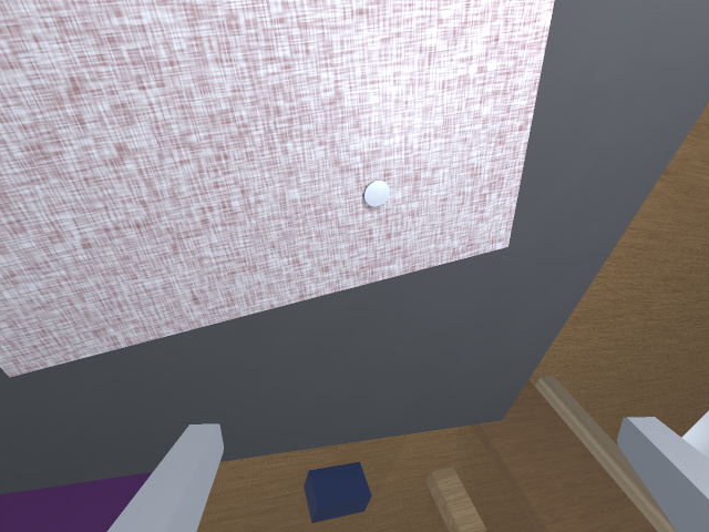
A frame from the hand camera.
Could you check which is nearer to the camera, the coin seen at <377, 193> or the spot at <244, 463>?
coin seen at <377, 193>
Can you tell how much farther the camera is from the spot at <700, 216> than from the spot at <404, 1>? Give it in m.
1.77
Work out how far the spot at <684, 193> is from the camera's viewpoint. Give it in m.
1.87
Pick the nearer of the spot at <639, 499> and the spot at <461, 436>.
spot at <639, 499>
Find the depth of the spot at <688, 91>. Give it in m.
0.36
